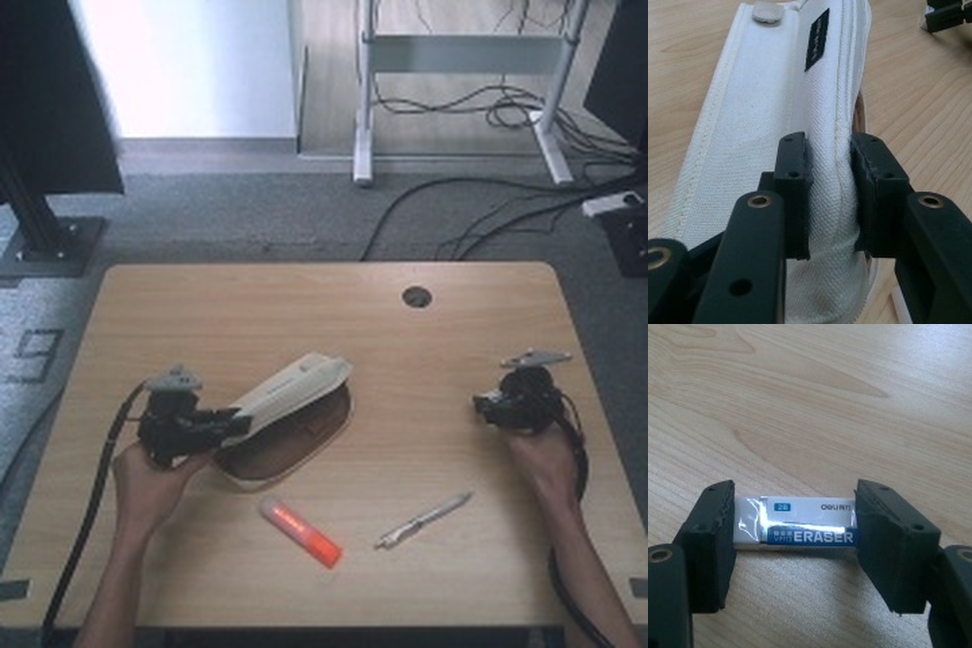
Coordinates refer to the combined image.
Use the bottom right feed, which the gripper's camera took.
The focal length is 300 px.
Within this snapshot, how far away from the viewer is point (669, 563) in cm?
5.9

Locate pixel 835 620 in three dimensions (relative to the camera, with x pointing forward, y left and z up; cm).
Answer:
(10.2, -0.8, -4.6)

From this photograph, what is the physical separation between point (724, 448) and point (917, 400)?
9.4 cm

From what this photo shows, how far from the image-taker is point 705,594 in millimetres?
67

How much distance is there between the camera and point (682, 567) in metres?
0.059

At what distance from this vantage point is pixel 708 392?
0.137 m

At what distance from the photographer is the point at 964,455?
0.452ft

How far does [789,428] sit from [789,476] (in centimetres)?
2.4

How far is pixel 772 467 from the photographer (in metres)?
0.124

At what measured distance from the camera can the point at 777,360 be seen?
0.151 meters

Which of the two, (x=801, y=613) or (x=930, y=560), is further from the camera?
(x=801, y=613)

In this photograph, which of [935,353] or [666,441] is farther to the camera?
[935,353]

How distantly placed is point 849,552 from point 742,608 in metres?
0.043

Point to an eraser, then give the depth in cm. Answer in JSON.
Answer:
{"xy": [794, 525], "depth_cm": 8.8}

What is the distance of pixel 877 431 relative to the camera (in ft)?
0.453

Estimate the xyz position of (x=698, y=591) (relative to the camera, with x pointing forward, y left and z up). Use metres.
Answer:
(0.067, 0.026, -0.025)

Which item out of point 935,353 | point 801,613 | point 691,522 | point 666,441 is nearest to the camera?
point 691,522

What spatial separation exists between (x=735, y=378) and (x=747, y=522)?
0.087 meters
